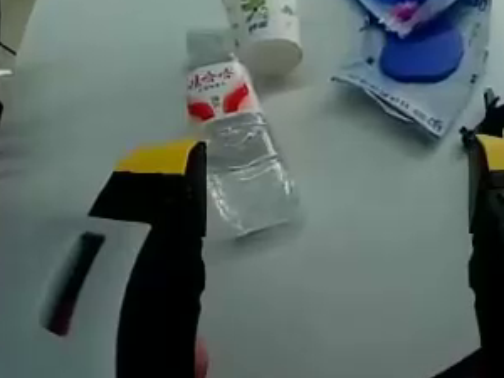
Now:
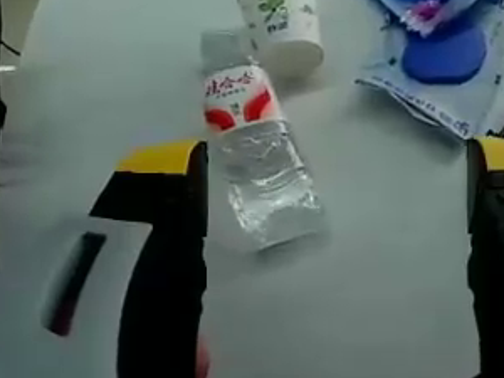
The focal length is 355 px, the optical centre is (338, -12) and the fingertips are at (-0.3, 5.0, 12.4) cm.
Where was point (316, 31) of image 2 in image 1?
[296, 30]
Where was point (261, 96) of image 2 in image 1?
[240, 89]
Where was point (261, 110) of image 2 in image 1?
[239, 102]
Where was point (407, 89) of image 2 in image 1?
[382, 87]
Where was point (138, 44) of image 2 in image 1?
[129, 44]
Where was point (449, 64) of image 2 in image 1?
[425, 64]
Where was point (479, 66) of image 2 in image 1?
[456, 66]
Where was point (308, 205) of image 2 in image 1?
[283, 195]
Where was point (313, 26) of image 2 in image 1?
[293, 25]
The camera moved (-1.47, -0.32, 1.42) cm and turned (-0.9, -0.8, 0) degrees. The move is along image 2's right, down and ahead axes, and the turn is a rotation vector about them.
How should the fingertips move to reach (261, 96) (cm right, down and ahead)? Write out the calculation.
Same point in image 1: (240, 89)
Lens distortion: too large to triangulate
Depth by eye ≈ 21.3 cm
Right of the camera ≈ -4.8 cm
Down from the camera ≈ 6.8 cm
From the fingertips = (right, down, depth) - fingertips = (-4.8, 6.8, 21.3) - (-0.3, 5.0, 12.4) = (-4.5, 1.8, 8.9) cm
Would closing now pinch that exact spot? no
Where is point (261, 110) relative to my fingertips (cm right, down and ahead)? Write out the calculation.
Same point in image 1: (239, 102)
Lens distortion: too large to triangulate
Depth by eye ≈ 20.4 cm
Right of the camera ≈ -4.7 cm
Down from the camera ≈ 7.4 cm
From the fingertips = (right, down, depth) - fingertips = (-4.7, 7.4, 20.4) - (-0.3, 5.0, 12.4) = (-4.4, 2.4, 8.0) cm
Would closing now pinch that exact spot? no
